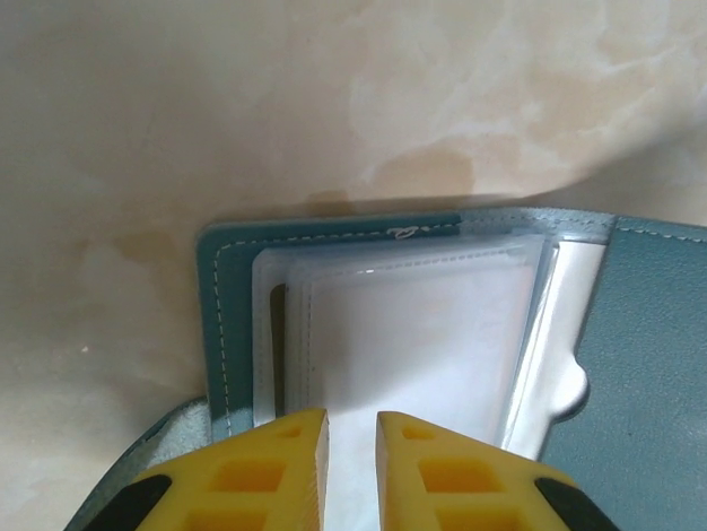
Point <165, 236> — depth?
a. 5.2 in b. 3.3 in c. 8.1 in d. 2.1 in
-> b
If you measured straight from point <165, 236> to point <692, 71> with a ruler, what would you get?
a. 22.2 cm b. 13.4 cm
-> b
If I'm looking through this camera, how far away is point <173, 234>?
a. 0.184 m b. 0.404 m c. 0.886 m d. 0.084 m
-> d
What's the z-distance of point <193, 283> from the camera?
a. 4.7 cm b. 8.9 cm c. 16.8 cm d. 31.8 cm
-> b
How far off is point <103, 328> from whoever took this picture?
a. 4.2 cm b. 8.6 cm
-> b
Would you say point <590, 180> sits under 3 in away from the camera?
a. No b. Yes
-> a
